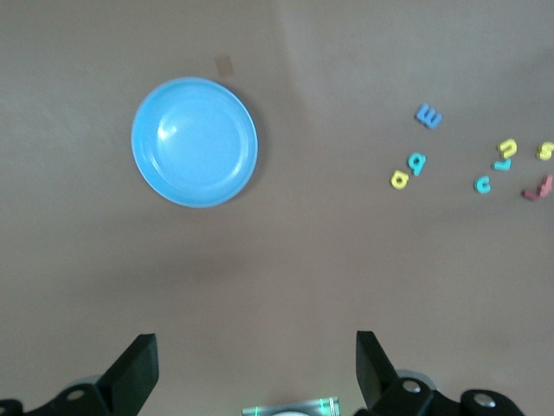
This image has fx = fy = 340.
- the blue plate seen at 194,141 camera distance: 53.9 cm.
- range to the point at 490,399: 9.4 cm.
- camera-to-point at 525,275 distance: 59.8 cm.
- the point at 496,198 observed depth: 56.4 cm.
